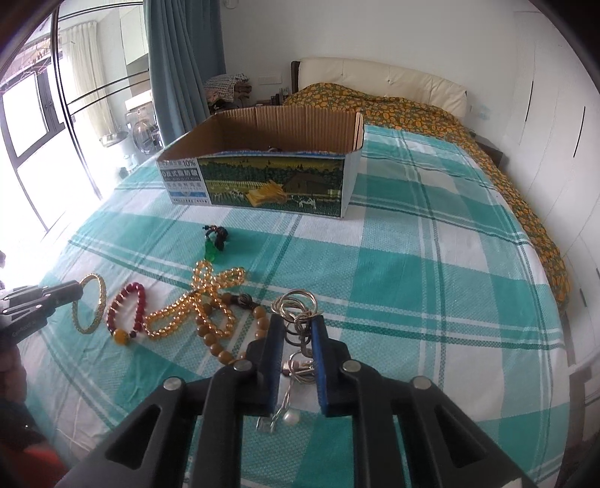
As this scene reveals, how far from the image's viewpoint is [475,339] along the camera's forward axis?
164mm

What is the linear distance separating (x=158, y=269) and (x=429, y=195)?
40.3 centimetres

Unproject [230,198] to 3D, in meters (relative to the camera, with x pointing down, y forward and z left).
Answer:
(-0.084, 0.297, 0.089)

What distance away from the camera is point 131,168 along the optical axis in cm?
218.5

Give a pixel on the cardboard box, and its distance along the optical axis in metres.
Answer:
(262, 180), 0.263 metres

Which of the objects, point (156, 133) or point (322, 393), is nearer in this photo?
point (322, 393)

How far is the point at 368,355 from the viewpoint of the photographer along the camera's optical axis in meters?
0.17

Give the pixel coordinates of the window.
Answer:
(33, 124)

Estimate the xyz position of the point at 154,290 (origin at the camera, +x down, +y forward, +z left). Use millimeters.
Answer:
(34, 222, 159)

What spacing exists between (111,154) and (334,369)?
3248 mm

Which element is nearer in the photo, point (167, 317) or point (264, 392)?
point (264, 392)

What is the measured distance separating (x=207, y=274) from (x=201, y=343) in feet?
0.22

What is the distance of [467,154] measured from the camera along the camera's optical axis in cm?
45.7

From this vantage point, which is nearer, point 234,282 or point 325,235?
point 234,282

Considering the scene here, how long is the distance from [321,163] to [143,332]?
0.840 feet

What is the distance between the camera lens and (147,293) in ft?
0.72

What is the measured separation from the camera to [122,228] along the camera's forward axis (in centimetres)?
30.5

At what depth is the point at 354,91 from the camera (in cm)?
157.5

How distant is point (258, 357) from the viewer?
0.09m
